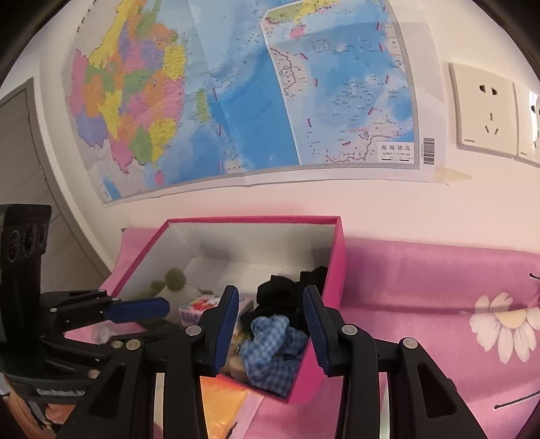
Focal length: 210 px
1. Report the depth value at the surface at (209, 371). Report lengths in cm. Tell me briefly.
Around 6.3cm.
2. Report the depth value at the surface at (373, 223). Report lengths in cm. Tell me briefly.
Around 22.9cm.
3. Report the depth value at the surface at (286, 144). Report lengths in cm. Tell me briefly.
Around 21.3cm.
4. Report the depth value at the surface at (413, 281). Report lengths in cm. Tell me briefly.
Around 20.9cm.
